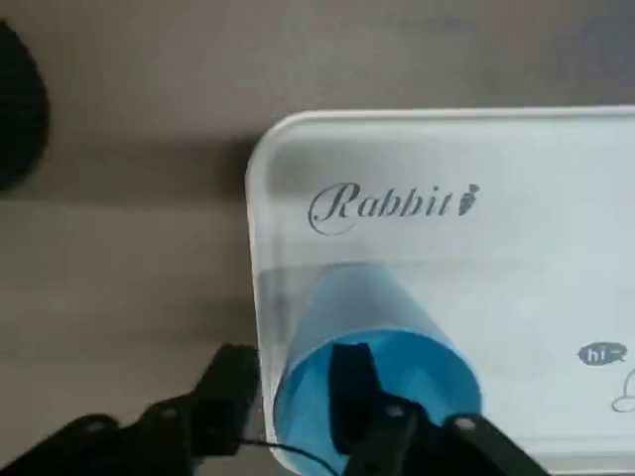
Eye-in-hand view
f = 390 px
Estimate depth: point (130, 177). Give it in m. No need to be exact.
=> Approx. 0.19 m.
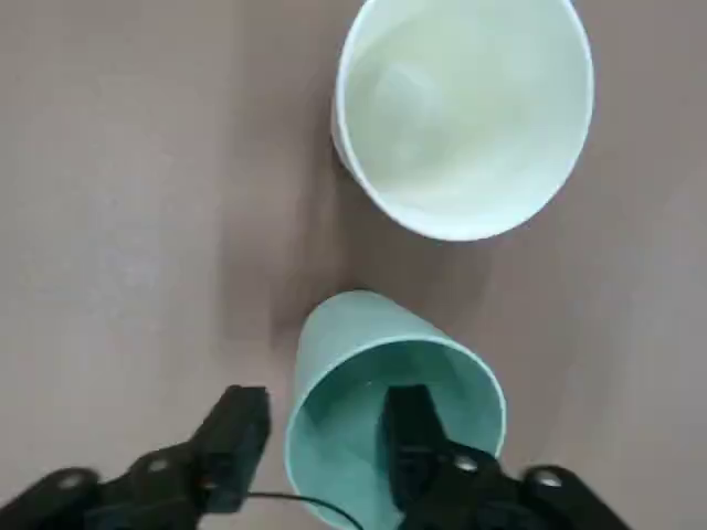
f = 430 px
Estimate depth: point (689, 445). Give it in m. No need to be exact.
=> Approx. 0.29 m.
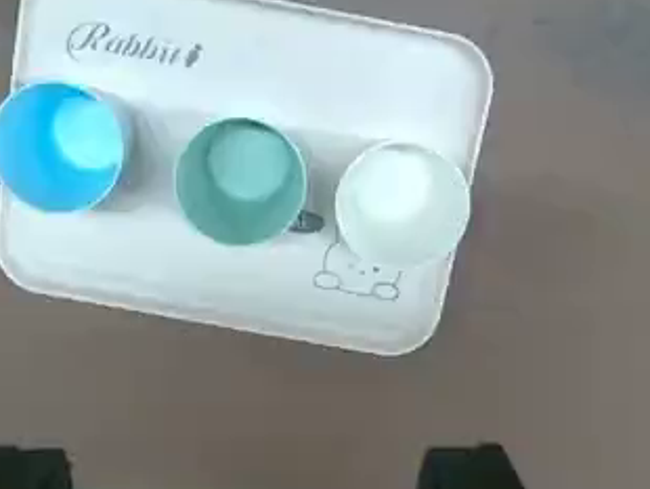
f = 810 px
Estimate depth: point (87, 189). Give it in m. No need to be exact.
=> Approx. 0.48 m.
